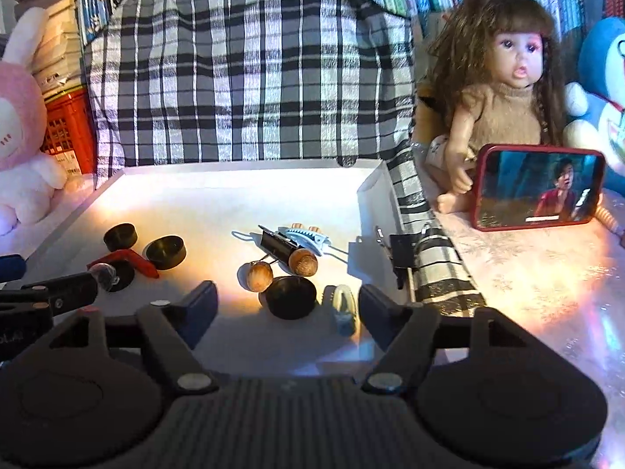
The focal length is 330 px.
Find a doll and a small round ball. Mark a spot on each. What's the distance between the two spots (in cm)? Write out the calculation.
Doll: at (498, 73), depth ~ 25.3 cm
Small round ball: at (303, 263), depth ~ 22.3 cm
Offset across the image ~ 25.8 cm
Depth offset = 25.3 - 22.3 = 3.0 cm
Distance = sqrt(offset across the image**2 + depth offset**2) = sqrt(25.8**2 + 3.0**2) = 26.0 cm
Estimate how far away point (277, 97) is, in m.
0.339
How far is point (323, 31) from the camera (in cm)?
31.0
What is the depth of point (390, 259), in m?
0.201
